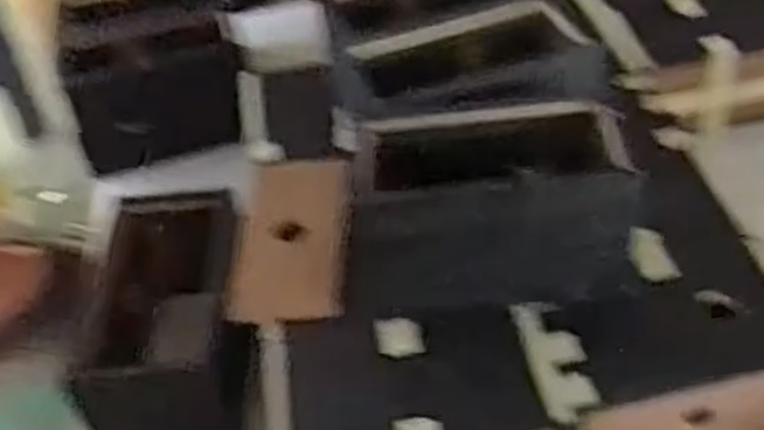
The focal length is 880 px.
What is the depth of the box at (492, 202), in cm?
70.7
